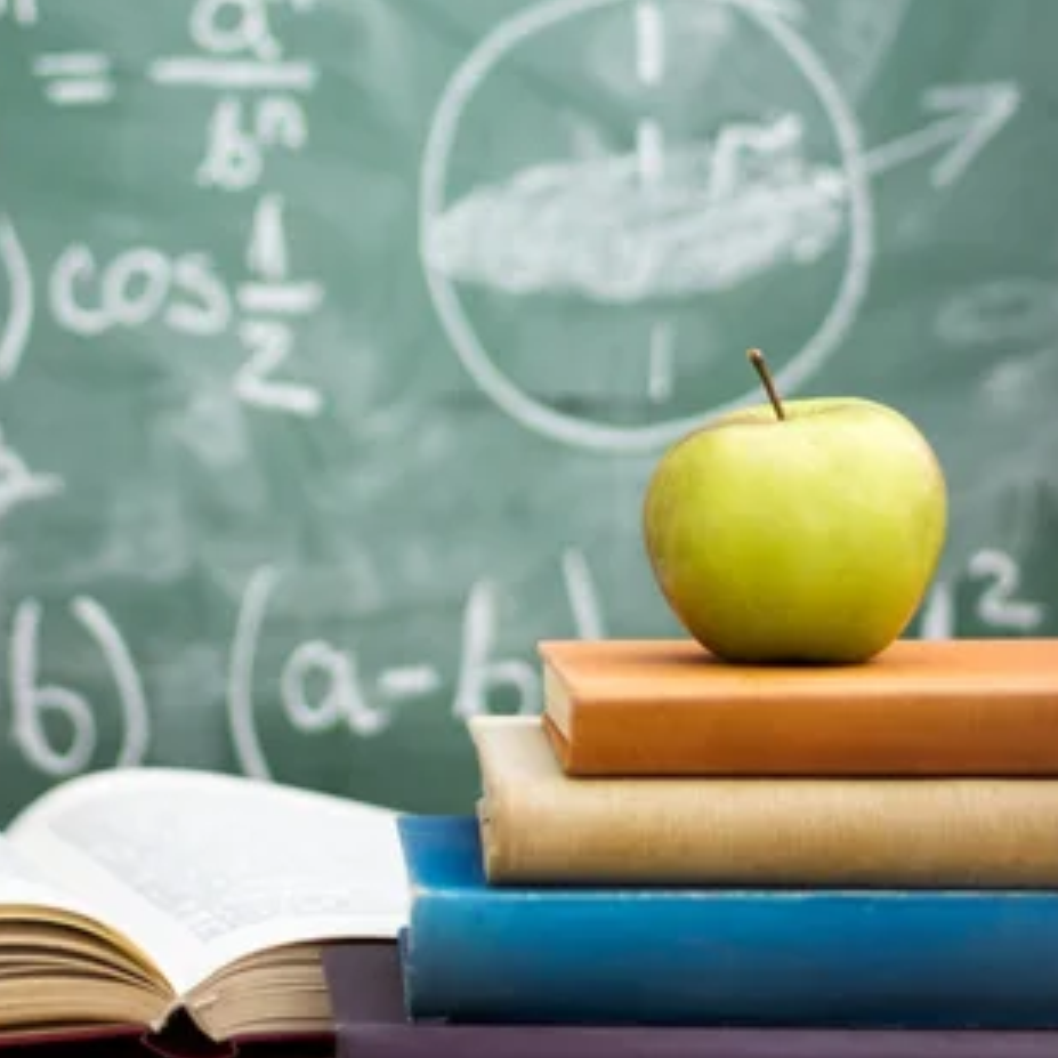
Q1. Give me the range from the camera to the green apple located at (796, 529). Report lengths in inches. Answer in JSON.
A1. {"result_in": 34.4}

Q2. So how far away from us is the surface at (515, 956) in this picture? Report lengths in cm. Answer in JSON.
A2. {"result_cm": 83.4}

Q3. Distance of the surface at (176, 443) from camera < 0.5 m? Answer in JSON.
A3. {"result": false}

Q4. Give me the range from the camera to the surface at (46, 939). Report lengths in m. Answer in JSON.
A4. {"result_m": 0.900}

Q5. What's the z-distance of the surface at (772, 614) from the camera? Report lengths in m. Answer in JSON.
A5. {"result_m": 0.883}

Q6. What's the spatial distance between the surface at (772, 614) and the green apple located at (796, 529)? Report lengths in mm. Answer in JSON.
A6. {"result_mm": 24}

